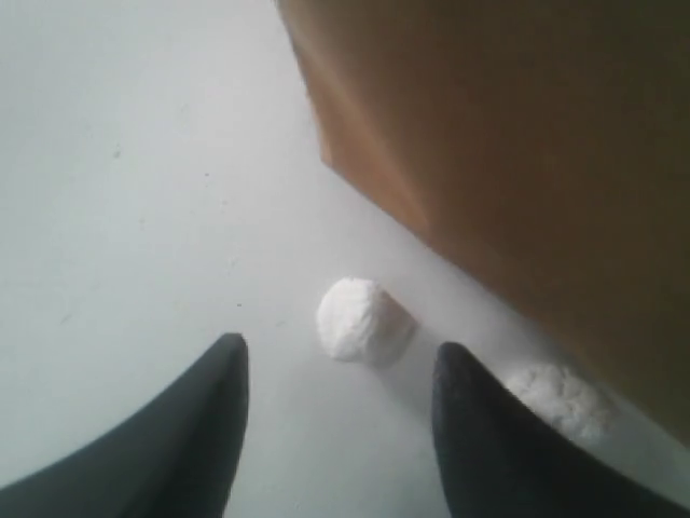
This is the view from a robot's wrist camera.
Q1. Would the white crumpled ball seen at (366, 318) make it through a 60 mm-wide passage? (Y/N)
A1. Y

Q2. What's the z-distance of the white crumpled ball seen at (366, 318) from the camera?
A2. The white crumpled ball seen at (366, 318) sits about 0.126 m away.

